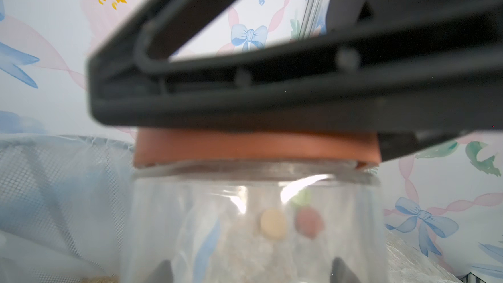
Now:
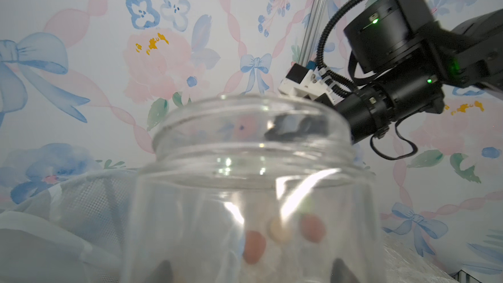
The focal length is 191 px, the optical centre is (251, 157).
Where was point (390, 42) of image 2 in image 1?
moved
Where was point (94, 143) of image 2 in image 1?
[50, 115]
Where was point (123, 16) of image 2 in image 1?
out of view
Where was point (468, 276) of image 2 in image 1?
[478, 279]
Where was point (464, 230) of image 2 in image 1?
[477, 228]
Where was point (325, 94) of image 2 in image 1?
moved
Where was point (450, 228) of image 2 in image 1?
[460, 226]
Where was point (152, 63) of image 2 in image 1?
[121, 20]
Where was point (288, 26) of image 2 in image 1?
out of view
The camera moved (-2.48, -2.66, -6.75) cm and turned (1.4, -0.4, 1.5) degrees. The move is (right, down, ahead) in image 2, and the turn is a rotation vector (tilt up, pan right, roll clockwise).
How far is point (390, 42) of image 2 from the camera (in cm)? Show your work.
Match in image 1: it moved, so can't triangulate
Depth by eye: about 20.6 cm
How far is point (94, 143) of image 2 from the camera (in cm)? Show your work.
Match in image 1: (50, 115)
Lens distortion: small
Without the rotation = (50, 115) rotated by (-1.4, 0.4, -1.5) degrees = (53, 125)
Shift in x = 53 - 94 = -41 px
Pixels from centre = 53 - 251 = -198 px
Depth = (focal length * move right - pixels from centre * move ahead) / shift = (191 * (-2.48) - (-198) * (-6.75)) / (-41) = (-473.68 - 1336.5) / (-41) = -1810.18 / (-41) = 44.2 cm
